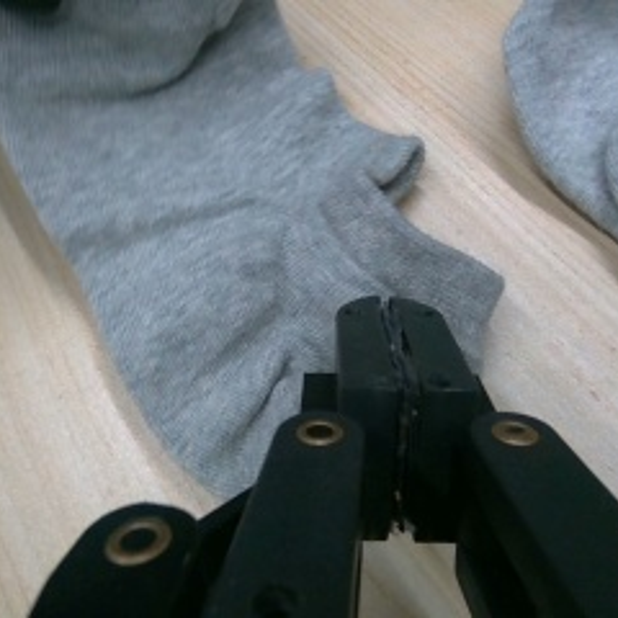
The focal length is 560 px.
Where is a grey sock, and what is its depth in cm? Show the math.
Location: (209, 184)
Opposite edges: (73, 262), (347, 114)
Apparent span = √((347 - 73)² + (262 - 114)²) = 311 px
True span ≈ 7.1 cm
Depth = focal length · true span / apparent span = 560 · 7.1 / 311 = 12.8 cm
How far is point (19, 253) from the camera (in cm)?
14.0
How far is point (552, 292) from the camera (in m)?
0.120
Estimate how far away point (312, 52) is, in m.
0.159
